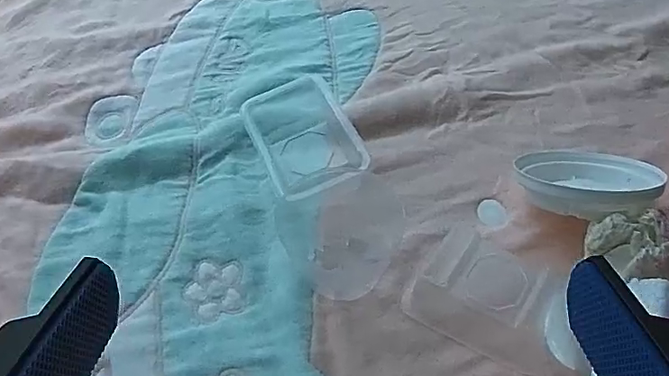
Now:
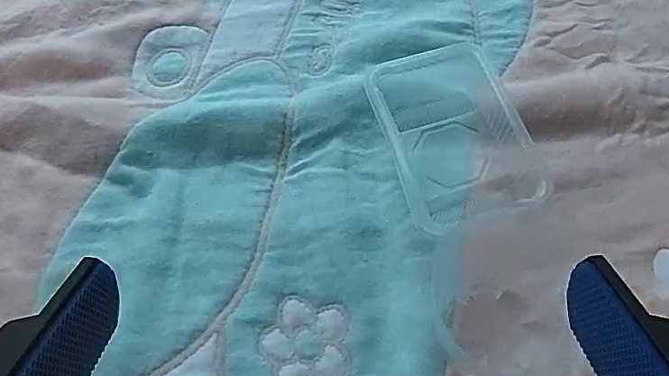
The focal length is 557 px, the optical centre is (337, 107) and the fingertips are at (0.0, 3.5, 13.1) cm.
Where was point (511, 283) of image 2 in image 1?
[357, 234]
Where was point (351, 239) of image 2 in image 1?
[238, 217]
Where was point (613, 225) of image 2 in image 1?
[441, 188]
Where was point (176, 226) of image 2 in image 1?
[122, 226]
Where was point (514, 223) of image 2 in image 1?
[355, 194]
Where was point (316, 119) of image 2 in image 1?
[212, 144]
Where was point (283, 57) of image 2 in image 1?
[190, 107]
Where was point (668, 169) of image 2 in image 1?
[490, 143]
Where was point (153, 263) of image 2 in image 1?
[109, 251]
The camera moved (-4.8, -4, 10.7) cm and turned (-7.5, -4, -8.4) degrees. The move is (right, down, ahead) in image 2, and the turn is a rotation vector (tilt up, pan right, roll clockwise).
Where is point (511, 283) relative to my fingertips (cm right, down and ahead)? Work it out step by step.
Same point in image 1: (357, 234)
Lens distortion: too large to triangulate
Depth by eye ~ 21.9 cm
Right of the camera ~ 7.4 cm
Down from the camera ~ 7.5 cm
From the fingertips = (right, down, depth) - fingertips = (7.4, 7.5, 21.9) - (0.0, 3.5, 13.1) = (7.4, 4.0, 8.8) cm
Between the fingers? no
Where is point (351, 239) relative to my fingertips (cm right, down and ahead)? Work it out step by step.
Same point in image 1: (238, 217)
Lens distortion: small
Corrected for the turn = (238, 217) rotated by (7.5, 4, 8.4) degrees = (269, 130)
Parallax in y = 130 - 239 = -109 px
Pixels from centre = 130 - 107 = 23 px
Depth = (focal length * move down - pixels from centre * move ahead) / parallax = (557 * (-4) - 23 * 10.7) / (-109) = (-2228 - 246.1) / (-109) = -2474.1 / (-109) = 22.7 cm
Right of the camera = (x - centre x) * depth / focal length = (351 - 337) * 22.7 / 557 = 0.6 cm
Down from the camera = (y - centre y) * depth / focal length = (239 - 107) * 22.7 / 557 = 5.4 cm
From the fingertips = (right, down, depth) - fingertips = (0.6, 5.4, 22.7) - (0.0, 3.5, 13.1) = (0.6, 1.9, 9.6) cm
Between the fingers? no
